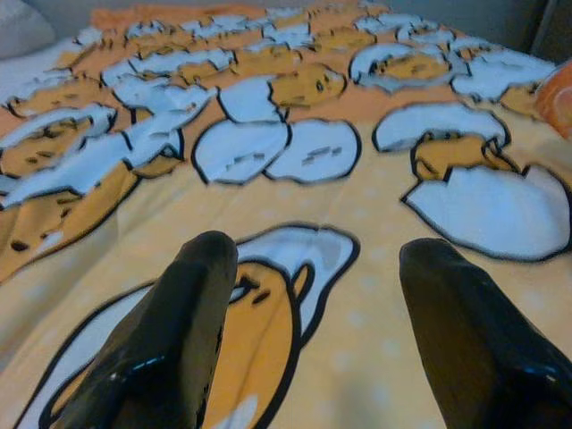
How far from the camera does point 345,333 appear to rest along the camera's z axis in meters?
0.203

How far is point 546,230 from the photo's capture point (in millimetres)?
246

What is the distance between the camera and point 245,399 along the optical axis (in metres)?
0.179

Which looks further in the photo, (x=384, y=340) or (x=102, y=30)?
(x=102, y=30)

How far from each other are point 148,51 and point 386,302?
2.442 ft

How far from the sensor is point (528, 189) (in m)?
0.281

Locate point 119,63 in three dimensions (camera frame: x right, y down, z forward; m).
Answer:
(-0.327, -0.295, 0.697)

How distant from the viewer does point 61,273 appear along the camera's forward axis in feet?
0.851

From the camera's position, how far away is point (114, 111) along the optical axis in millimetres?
499

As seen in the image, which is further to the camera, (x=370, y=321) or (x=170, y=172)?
(x=170, y=172)

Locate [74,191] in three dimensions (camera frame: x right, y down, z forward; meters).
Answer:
(-0.202, -0.024, 0.342)

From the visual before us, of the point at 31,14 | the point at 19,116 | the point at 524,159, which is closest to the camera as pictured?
the point at 524,159

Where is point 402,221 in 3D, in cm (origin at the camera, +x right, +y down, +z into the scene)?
(8.4, 0.3, 26.8)

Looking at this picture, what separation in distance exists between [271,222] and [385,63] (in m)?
0.399

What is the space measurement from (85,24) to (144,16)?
205 millimetres

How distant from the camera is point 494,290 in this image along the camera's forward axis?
0.236 ft

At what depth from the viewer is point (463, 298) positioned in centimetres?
7.1

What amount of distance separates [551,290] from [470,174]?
11.8 centimetres

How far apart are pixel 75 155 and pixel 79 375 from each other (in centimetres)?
28.1

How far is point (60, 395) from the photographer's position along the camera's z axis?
0.626 feet

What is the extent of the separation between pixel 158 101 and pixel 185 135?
136 mm

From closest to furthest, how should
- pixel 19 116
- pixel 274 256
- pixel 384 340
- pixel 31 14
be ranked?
pixel 384 340
pixel 274 256
pixel 19 116
pixel 31 14

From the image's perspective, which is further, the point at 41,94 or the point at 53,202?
the point at 41,94
